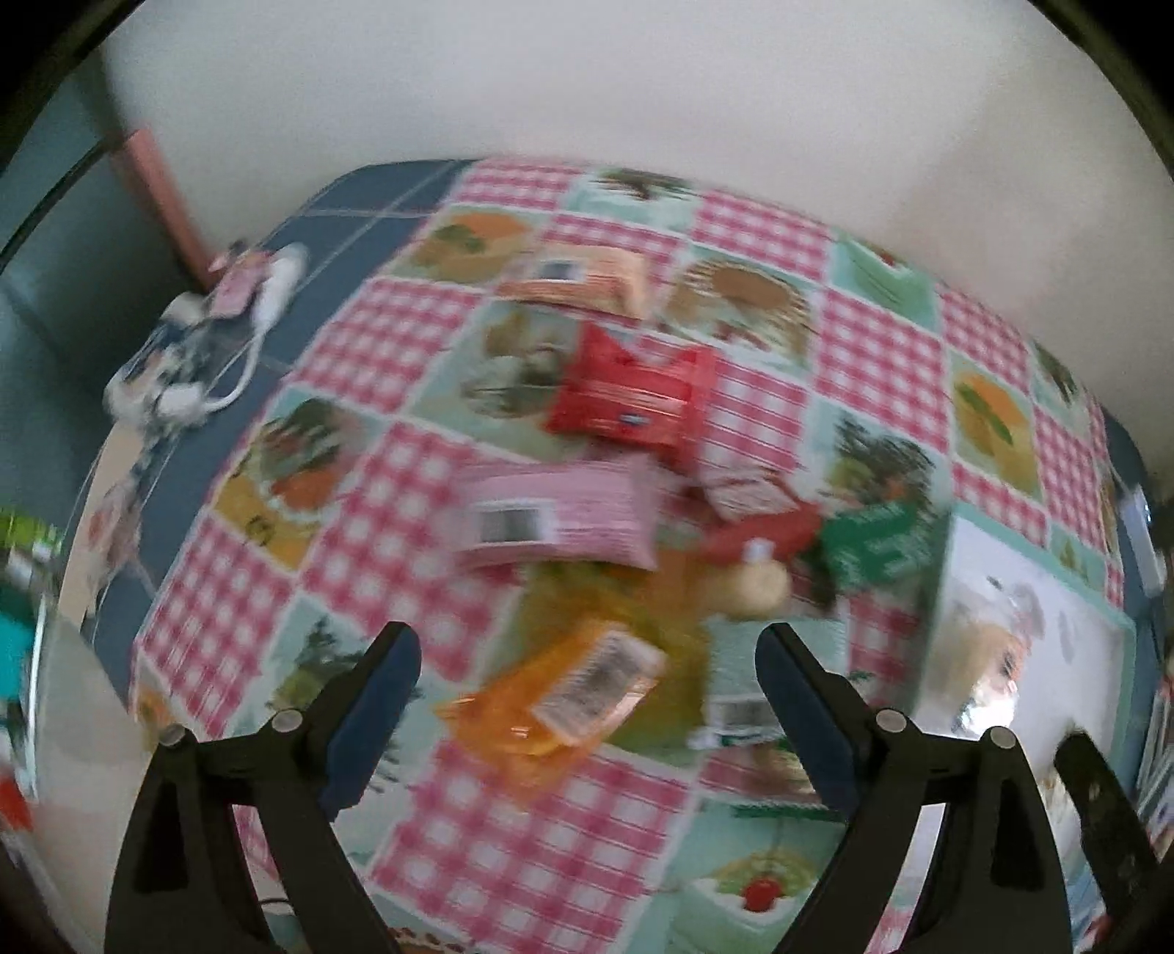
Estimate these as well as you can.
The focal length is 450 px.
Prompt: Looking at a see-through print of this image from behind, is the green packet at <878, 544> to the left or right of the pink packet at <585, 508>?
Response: Left.

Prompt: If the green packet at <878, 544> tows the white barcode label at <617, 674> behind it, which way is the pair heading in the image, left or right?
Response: Right.

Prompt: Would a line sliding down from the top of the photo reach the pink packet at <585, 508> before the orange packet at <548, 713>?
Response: Yes.

